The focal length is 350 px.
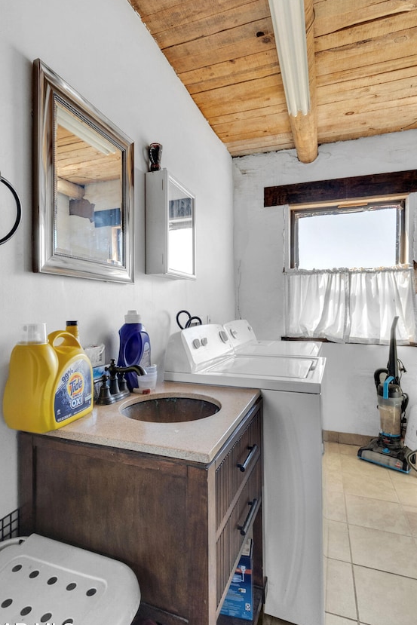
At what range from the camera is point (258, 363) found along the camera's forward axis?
5.92 ft

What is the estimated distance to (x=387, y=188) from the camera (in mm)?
2905

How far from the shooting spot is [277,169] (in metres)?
3.20

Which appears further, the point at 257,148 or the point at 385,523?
the point at 257,148

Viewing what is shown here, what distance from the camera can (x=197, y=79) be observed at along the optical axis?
212 centimetres

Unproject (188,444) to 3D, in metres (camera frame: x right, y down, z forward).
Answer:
(-0.05, 0.32, 0.87)

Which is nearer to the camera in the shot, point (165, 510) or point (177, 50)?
point (165, 510)

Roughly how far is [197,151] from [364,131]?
4.88 ft

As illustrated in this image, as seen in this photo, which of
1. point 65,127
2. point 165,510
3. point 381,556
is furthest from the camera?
point 381,556

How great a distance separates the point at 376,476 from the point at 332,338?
1080 millimetres

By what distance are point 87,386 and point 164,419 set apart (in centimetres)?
43

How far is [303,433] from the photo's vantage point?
4.55 ft

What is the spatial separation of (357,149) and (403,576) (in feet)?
9.66

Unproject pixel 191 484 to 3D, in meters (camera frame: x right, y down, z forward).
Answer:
(-0.04, 0.40, 0.84)

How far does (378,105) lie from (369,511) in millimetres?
2709

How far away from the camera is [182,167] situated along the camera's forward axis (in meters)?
2.10

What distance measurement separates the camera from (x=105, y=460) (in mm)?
915

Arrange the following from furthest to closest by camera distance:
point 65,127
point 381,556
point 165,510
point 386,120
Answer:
point 386,120 → point 381,556 → point 65,127 → point 165,510

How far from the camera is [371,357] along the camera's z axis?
118 inches

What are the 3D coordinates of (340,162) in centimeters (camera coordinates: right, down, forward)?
(114, -131, 305)

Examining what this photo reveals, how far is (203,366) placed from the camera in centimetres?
171

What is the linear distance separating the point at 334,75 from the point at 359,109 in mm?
513

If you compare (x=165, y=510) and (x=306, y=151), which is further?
(x=306, y=151)
